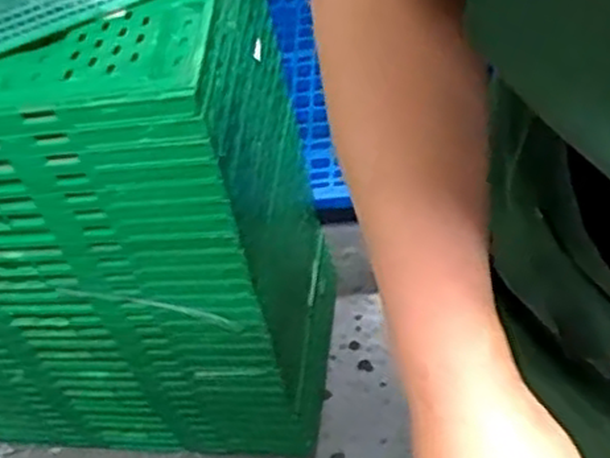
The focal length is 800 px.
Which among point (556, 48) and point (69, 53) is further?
point (69, 53)

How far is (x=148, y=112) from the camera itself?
0.793 metres

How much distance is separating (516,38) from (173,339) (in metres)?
0.877

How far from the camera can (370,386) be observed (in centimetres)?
137.9

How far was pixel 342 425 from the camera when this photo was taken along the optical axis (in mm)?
1313

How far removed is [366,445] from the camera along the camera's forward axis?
1.294 m

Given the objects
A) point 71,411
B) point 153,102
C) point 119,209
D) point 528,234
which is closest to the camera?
point 528,234

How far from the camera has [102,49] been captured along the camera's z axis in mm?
854

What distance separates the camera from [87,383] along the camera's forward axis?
3.883 ft

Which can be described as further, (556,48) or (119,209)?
(119,209)

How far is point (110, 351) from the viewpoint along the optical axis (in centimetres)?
111.4

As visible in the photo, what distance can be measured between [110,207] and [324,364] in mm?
639

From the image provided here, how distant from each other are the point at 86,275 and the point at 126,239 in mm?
94

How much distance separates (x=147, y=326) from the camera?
1.048 meters

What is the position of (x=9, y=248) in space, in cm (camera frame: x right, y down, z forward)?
(-35.7, 2.4, 95.0)

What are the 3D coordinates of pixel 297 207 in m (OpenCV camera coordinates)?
(-0.012, -0.032, 1.265)

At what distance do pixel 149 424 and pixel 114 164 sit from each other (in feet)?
1.870

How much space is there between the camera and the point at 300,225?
129.4 centimetres

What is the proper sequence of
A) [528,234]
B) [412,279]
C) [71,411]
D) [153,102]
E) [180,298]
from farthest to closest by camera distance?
[71,411] → [180,298] → [153,102] → [528,234] → [412,279]

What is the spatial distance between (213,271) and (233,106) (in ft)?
0.638

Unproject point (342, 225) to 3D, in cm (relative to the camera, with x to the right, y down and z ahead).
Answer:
(7.4, -0.6, 159.6)

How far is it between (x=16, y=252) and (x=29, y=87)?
0.219 m

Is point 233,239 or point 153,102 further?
point 233,239
